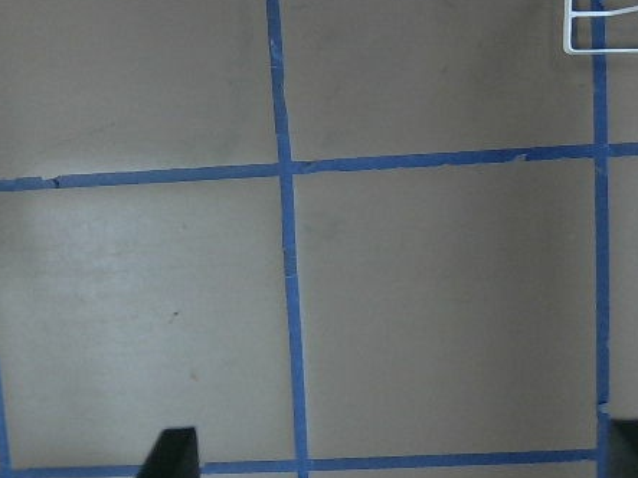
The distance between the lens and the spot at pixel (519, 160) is 49.3 cm.
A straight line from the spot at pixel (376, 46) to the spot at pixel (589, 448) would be 35.6 cm long.
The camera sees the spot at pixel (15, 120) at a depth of 52.3 cm.
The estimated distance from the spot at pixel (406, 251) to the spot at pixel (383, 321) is 5.9 cm.
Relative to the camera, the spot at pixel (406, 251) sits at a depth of 51.3 cm.
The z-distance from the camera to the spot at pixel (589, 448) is 52.7 cm.
